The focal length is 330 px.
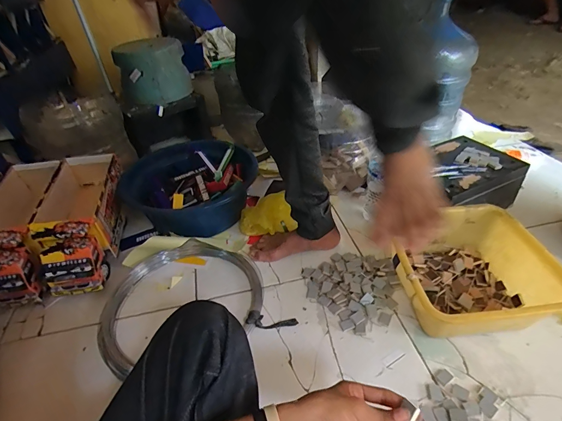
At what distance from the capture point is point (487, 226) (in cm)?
70.6

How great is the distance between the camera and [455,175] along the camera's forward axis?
0.78 meters

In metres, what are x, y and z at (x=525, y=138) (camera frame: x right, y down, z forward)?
(0.885, -0.261, 1.184)

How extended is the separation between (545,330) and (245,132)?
0.96m

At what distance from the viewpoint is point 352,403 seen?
0.35 metres

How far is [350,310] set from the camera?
2.163 feet

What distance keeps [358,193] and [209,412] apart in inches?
28.37

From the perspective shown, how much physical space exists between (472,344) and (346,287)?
9.65 inches

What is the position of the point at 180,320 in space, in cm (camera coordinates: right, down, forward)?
(-13.1, 14.3, 42.6)

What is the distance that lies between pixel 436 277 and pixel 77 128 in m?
0.92

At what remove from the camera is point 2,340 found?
671mm

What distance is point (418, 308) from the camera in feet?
2.05

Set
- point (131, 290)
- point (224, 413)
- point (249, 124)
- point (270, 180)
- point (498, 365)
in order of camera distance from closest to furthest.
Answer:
point (224, 413), point (498, 365), point (131, 290), point (270, 180), point (249, 124)

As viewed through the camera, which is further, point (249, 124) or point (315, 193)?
point (249, 124)

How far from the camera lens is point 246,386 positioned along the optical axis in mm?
409

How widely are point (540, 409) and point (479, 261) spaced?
0.920 feet

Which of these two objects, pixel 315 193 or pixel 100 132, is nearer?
pixel 315 193

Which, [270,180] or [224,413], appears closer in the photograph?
[224,413]

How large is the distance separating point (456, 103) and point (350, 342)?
0.81 m

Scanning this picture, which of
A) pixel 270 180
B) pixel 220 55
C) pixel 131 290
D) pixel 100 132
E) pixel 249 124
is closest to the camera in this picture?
pixel 131 290

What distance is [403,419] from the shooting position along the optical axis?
35.4cm

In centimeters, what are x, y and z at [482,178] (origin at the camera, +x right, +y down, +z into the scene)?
(47.5, -7.6, 77.2)

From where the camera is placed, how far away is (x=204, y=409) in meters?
0.36
